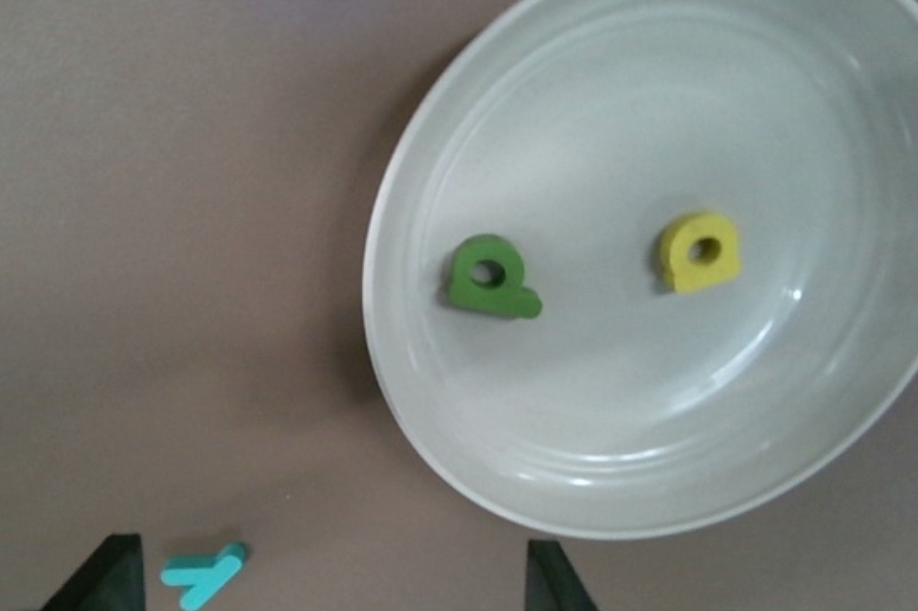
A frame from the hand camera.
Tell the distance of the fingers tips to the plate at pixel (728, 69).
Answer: 184 mm
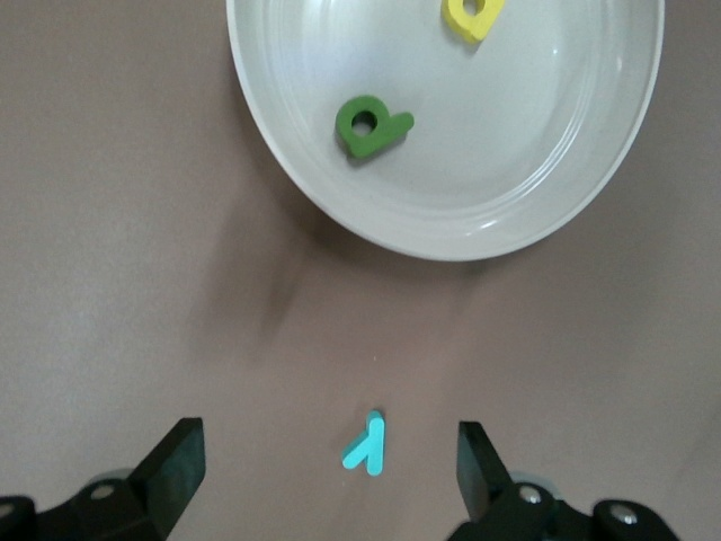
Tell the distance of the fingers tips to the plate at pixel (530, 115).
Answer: 177 mm
